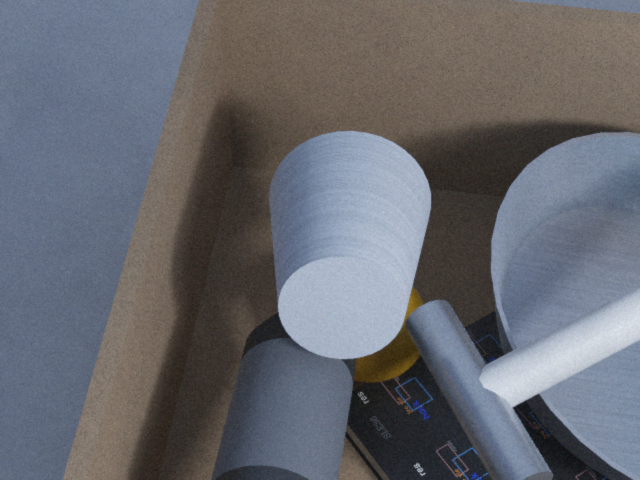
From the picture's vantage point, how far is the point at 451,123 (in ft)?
2.90

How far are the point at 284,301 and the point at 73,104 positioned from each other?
37.1 cm

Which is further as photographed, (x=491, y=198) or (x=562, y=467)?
(x=491, y=198)

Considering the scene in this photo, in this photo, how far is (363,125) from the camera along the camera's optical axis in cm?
89.8

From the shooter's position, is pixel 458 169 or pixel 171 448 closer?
pixel 171 448

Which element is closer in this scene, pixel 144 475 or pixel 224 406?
pixel 144 475

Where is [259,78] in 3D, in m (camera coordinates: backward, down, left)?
(-0.877, -0.104, 0.039)

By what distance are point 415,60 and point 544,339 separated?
230 mm

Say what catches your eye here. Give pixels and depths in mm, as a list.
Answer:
- cup (346, 241): 671 mm

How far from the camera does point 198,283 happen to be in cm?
86.1

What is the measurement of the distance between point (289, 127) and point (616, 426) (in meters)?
0.30

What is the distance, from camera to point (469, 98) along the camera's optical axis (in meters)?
0.86

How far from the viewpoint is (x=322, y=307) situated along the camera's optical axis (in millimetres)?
680

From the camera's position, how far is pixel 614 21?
800 mm

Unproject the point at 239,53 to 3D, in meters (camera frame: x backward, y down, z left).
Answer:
(-0.862, -0.118, 0.051)

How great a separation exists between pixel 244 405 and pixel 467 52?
0.912 ft

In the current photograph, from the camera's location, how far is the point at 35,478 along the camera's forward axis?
0.80 meters

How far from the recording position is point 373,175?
712 millimetres
